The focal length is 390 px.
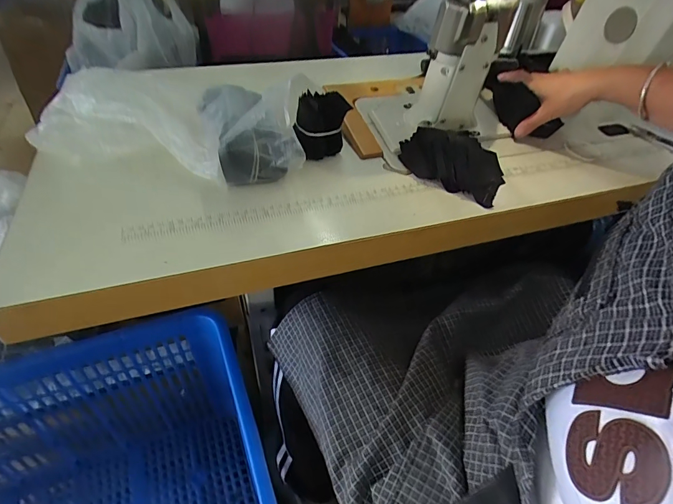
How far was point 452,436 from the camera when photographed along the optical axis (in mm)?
378

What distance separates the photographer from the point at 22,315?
0.342 meters

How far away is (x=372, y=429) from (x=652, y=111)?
19.18 inches

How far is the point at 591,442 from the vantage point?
0.608 feet

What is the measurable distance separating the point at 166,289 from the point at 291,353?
0.195 metres

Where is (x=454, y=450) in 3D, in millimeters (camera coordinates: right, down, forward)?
(110, 186, 367)

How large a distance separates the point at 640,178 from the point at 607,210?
0.181ft

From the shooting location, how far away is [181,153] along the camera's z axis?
0.471 m

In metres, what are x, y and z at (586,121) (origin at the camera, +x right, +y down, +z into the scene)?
(0.403, -0.211, 0.633)

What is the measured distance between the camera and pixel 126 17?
1155 millimetres

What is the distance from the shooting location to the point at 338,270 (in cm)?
43.7

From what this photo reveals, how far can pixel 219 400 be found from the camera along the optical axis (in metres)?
0.713

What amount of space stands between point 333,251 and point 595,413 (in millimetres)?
270

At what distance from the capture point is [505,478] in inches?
12.13

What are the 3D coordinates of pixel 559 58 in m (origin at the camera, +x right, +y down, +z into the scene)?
(0.375, -0.326, 0.661)

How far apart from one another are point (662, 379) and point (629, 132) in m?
0.629

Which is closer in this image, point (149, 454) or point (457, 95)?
point (457, 95)

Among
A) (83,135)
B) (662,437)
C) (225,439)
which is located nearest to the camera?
(662,437)

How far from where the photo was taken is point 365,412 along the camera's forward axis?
0.420m

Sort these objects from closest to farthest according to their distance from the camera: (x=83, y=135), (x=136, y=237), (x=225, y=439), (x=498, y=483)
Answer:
(x=498, y=483), (x=136, y=237), (x=83, y=135), (x=225, y=439)

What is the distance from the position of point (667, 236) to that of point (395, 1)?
6.587 feet

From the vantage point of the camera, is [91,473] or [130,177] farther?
[91,473]

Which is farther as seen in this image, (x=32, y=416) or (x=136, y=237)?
(x=32, y=416)
